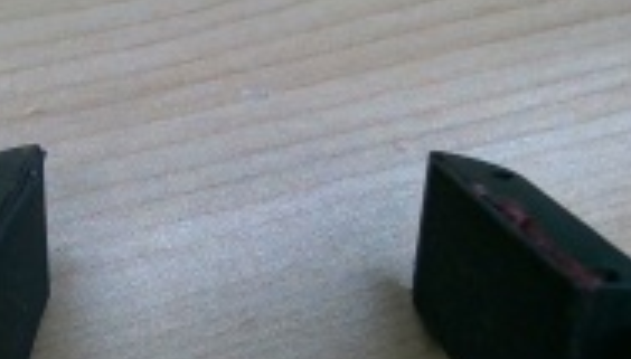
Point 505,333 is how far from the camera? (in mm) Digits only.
81
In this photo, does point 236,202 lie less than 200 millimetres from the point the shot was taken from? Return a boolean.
true
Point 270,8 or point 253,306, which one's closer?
point 253,306
